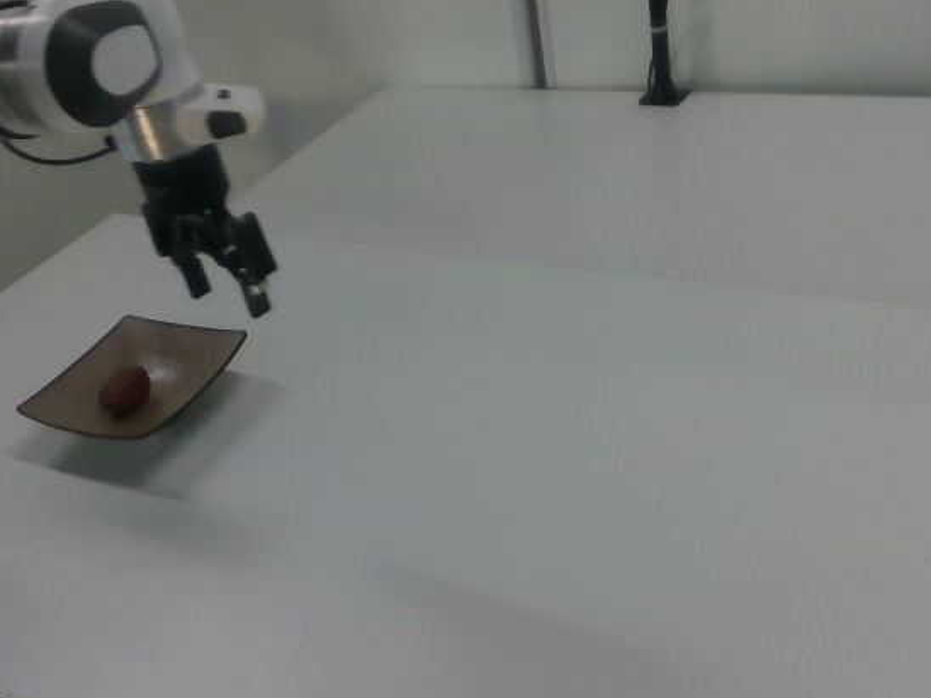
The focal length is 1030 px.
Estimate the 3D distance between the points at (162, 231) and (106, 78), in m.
0.250
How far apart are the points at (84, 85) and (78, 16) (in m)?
0.053
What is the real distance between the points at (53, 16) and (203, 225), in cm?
23.5
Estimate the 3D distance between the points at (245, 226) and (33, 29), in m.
0.240
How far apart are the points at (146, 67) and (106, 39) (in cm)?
4.5
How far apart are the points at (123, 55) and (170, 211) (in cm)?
16.8
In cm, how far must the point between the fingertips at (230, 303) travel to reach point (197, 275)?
4.8
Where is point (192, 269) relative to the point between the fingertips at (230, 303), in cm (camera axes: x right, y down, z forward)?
-3.9, -3.3, 1.2
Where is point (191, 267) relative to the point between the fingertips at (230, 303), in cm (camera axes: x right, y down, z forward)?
-4.0, -3.5, 1.0
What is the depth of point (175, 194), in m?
0.900
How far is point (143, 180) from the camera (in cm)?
90.6
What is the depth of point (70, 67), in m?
0.747
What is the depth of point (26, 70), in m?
0.749
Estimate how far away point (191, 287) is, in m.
1.015
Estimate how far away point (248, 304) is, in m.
0.956
